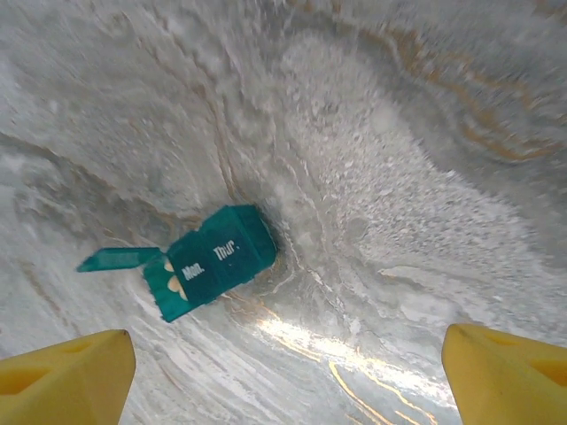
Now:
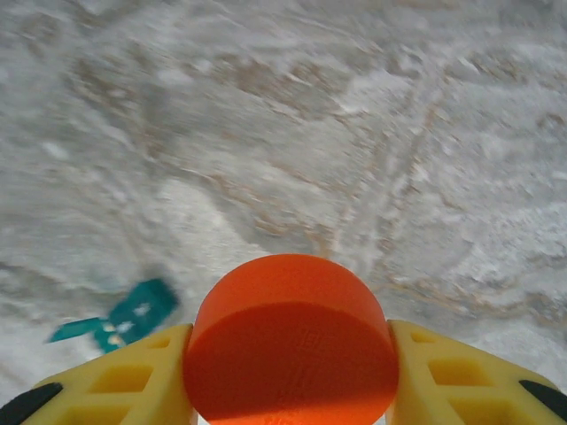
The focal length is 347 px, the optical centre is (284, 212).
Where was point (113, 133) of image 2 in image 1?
out of view
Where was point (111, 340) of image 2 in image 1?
[169, 284]
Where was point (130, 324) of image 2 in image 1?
[202, 268]
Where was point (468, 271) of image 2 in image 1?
out of view
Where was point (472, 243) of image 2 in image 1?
out of view
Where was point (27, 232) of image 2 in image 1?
[79, 111]
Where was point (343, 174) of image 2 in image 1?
out of view
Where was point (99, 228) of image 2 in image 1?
[175, 114]
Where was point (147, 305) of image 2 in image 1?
[230, 244]
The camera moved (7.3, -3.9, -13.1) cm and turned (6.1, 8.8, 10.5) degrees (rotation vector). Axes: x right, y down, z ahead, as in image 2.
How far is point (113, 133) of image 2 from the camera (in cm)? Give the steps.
In image 1: out of view, so can't triangulate
Depth by eye ≈ 33.3 cm
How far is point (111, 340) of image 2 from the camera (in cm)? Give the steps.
In image 1: (169, 284)
Lens distortion: small
Without the rotation = (169, 284) rotated by (-6.1, -8.8, -10.5) degrees = (122, 357)
Disparity in y = 357 - 340 = 17 px
Pixels from centre = 357 - 212 = 145 px
Depth = (focal length · move down - pixels from centre · move ahead) / disparity = (347 · (-3.9) - 145 · (-13.1)) / 17 = (-1353.3 - (-1899.5)) / 17 = 546.2 / 17 = 32.1 cm
